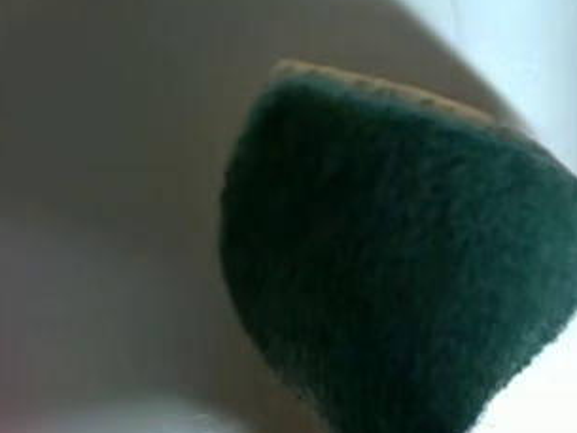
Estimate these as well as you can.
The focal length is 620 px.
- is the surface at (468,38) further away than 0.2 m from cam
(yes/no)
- No
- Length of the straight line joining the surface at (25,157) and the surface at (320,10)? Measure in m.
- About 0.054 m, straight-line.
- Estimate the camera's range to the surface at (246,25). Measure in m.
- The surface at (246,25) sits about 0.110 m away.
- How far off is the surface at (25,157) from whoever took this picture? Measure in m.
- 0.102 m from the camera.
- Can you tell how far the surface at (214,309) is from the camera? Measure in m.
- Roughly 0.113 m.
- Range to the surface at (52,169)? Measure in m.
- The camera is 0.103 m from the surface at (52,169).
